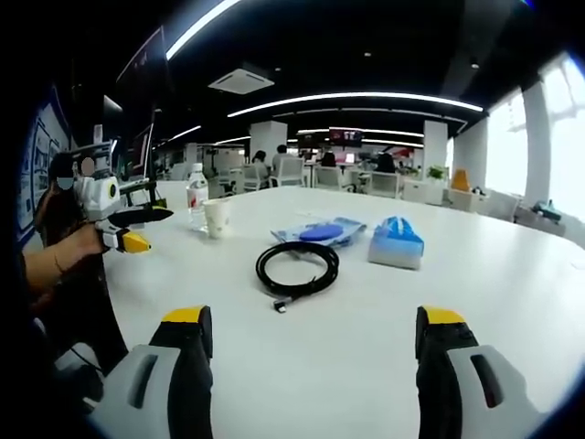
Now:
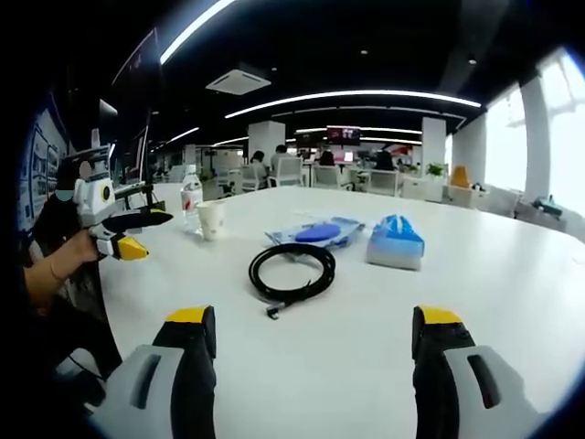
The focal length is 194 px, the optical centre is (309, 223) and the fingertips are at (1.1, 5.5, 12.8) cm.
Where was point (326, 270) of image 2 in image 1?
[330, 267]
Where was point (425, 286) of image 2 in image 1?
[425, 286]
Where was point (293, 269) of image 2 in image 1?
[299, 266]
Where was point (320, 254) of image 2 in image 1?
[324, 252]
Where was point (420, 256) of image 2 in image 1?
[419, 256]
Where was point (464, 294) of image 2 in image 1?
[462, 293]
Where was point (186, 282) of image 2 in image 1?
[193, 277]
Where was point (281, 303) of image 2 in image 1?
[287, 297]
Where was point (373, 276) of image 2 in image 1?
[375, 275]
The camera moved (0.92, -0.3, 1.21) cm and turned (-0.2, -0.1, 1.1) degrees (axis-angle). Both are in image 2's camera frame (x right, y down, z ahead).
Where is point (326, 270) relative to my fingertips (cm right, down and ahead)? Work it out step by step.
Same point in image 1: (330, 267)
Lens distortion: small
With the camera's turn undone = (330, 267) rotated by (0.2, 0.1, -1.1) degrees = (331, 266)
Parallax in x = 331 - 326 = 5 px, too small to triangulate
Depth by eye ≈ 27.5 cm
Right of the camera ≈ 2.5 cm
Down from the camera ≈ 6.8 cm
From the fingertips = (right, down, depth) - fingertips = (2.5, 6.8, 27.5) - (1.1, 5.5, 12.8) = (1.4, 1.3, 14.7) cm
Between the fingers? no
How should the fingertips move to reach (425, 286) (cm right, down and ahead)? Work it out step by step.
Same point in image 1: (425, 286)
Lens distortion: too large to triangulate
Depth by eye ≈ 25.7 cm
Right of the camera ≈ 18.5 cm
Down from the camera ≈ 10.0 cm
From the fingertips = (right, down, depth) - fingertips = (18.5, 10.0, 25.7) - (1.1, 5.5, 12.8) = (17.4, 4.5, 12.9) cm
Between the fingers? no
